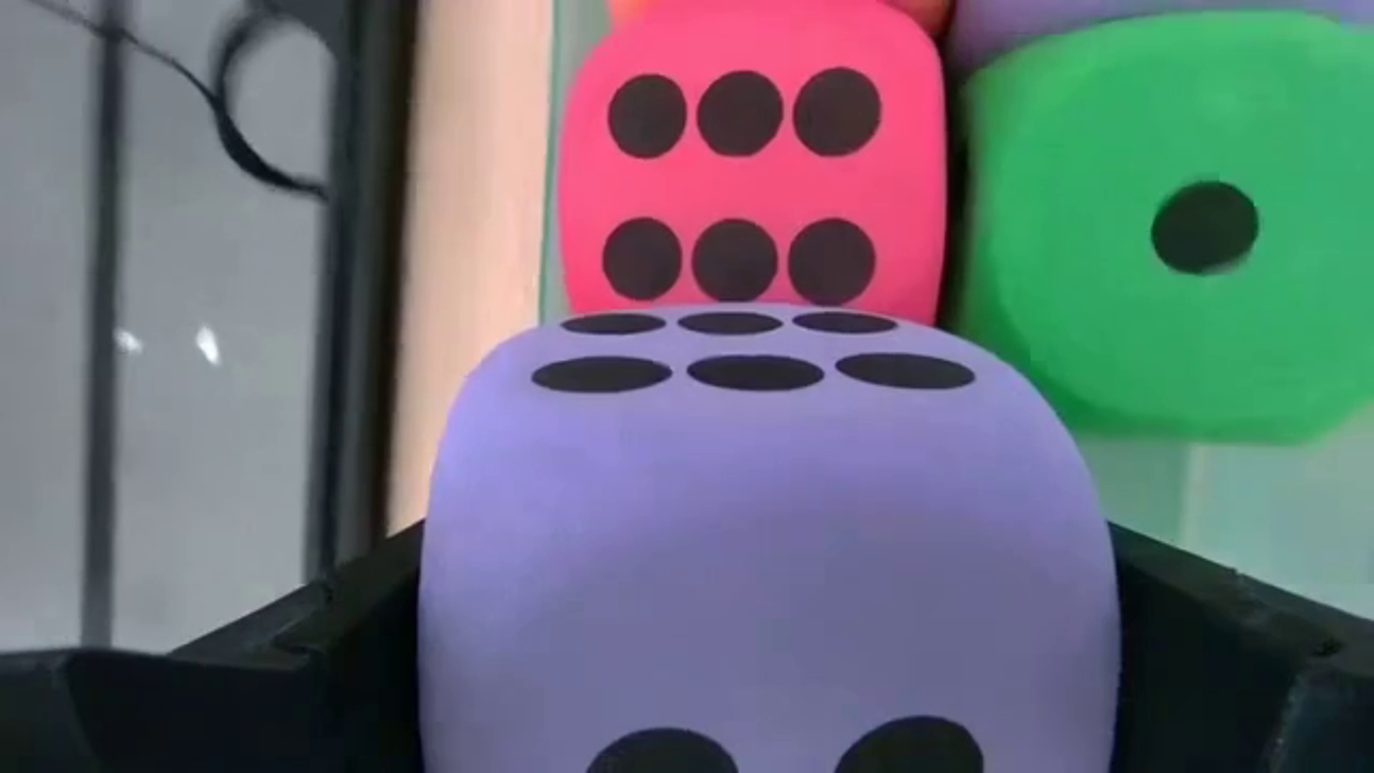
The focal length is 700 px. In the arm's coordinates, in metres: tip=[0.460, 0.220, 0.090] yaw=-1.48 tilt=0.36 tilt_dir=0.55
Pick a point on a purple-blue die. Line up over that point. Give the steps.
Purple-blue die: at (765, 578)
Where the gripper would land: (757, 514)
Error right in the image ≈ 0.005 m
Error up in the image ≈ 0.004 m
Image right, in the arm's axes = (cos(yaw), sin(yaw)) = (cos(-1.48), sin(-1.48)) = (0.091, -0.996)
Image up, in the arm's axes = (-sin(yaw), cos(yaw)) = (0.996, 0.091)
Move = error right × image right + error up × image up = 0.005 × (0.091, -0.996) + 0.004 × (0.996, 0.091) = (0.004, -0.005) m
Goal = tip + move = (0.460, 0.220) + (0.004, -0.005) = (0.464, 0.215) m
Length of the move = √(0.004² + (-0.005)²) = 0.006 m
Lined up before the move (within 0.02 m)? 0.006 < 0.02, so yes
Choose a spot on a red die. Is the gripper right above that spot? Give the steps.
Red die: at (752, 159)
Where the gripper would land: (757, 514)
Error right in the image ≈ 0.001 m
Error up in the image ≈ 0.053 m
Image right, in the arm's axes = (cos(yaw), sin(yaw)) = (cos(-1.48), sin(-1.48)) = (0.091, -0.996)
Image up, in the arm's axes = (-sin(yaw), cos(yaw)) = (0.996, 0.091)
Move = error right × image right + error up × image up = 0.001 × (0.091, -0.996) + 0.053 × (0.996, 0.091) = (0.053, 0.004) m
Goal = tip + move = (0.460, 0.220) + (0.053, 0.004) = (0.513, 0.224) m
Length of the move = √(0.053² + 0.004²) = 0.053 m
Lined up (within 0.02 m)? 0.053 ≥ 0.02, so no
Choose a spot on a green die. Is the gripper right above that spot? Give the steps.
Green die: at (1166, 288)
Where the gripper would land: (757, 514)
Error right in the image ≈ 0.057 m
Error up in the image ≈ 0.034 m
Image right, in the arm's axes = (cos(yaw), sin(yaw)) = (cos(-1.48), sin(-1.48)) = (0.091, -0.996)
Image up, in the arm's axes = (-sin(yaw), cos(yaw)) = (0.996, 0.091)
Move = error right × image right + error up × image up = 0.057 × (0.091, -0.996) + 0.034 × (0.996, 0.091) = (0.039, -0.054) m
Goal = tip + move = (0.460, 0.220) + (0.039, -0.054) = (0.499, 0.166) m
Length of the move = √(0.039² + (-0.054)²) = 0.067 m
Lined up (within 0.02 m)? 0.067 ≥ 0.02, so no
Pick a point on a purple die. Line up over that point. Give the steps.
Purple die: at (980, 31)
Where the gripper would land: (757, 514)
Error right in the image ≈ 0.035 m
Error up in the image ≈ 0.076 m
Image right, in the arm's axes = (cos(yaw), sin(yaw)) = (cos(-1.48), sin(-1.48)) = (0.091, -0.996)
Image up, in the arm's axes = (-sin(yaw), cos(yaw)) = (0.996, 0.091)
Move = error right × image right + error up × image up = 0.035 × (0.091, -0.996) + 0.076 × (0.996, 0.091) = (0.079, -0.028) m
Goal = tip + move = (0.460, 0.220) + (0.079, -0.028) = (0.539, 0.192) m
Length of the move = √(0.079² + (-0.028)²) = 0.084 m
Lined up before the move (within 0.02 m)? 0.084 ≥ 0.02, so no
